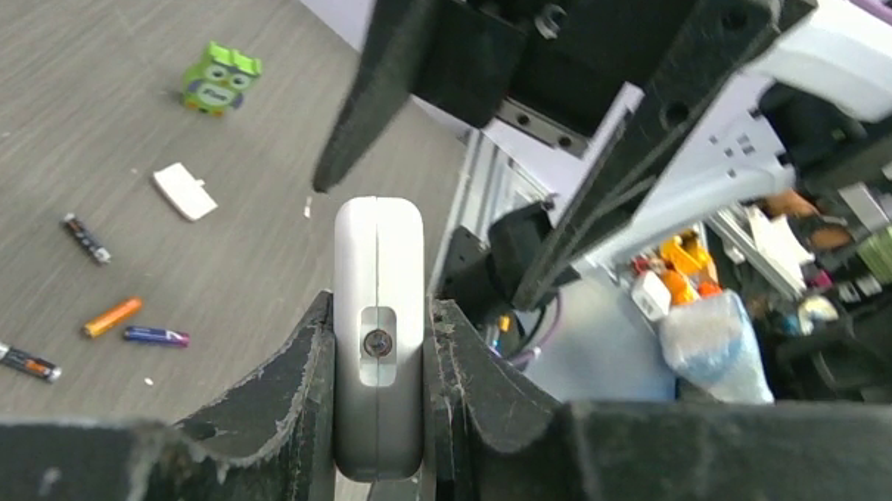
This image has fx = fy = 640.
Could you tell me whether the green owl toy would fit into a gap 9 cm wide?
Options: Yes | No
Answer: Yes
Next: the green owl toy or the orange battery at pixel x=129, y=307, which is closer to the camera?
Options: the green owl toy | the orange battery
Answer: the orange battery
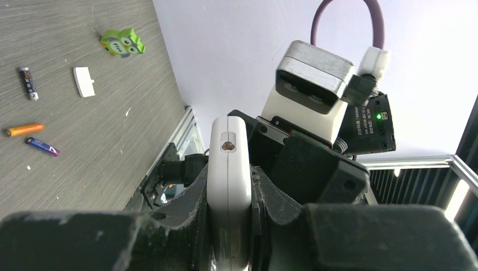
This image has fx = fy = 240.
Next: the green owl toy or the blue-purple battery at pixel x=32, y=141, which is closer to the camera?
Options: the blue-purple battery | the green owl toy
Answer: the blue-purple battery
